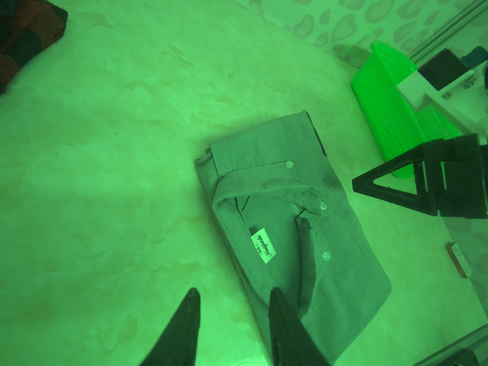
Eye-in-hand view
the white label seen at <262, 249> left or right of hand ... right
